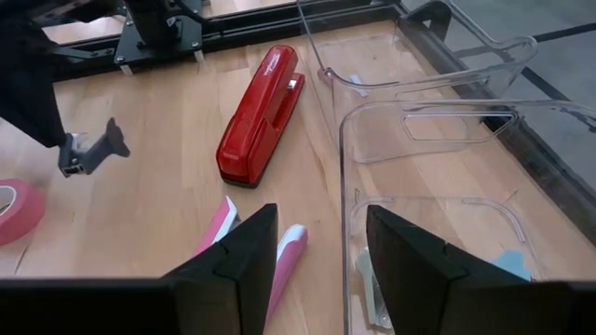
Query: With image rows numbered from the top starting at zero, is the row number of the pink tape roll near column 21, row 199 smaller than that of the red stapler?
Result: no
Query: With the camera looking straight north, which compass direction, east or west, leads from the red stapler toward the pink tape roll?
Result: west
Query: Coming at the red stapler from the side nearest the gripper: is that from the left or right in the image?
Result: right
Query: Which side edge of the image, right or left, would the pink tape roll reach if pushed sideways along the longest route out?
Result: right
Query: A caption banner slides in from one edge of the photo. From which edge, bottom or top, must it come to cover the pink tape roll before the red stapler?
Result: bottom
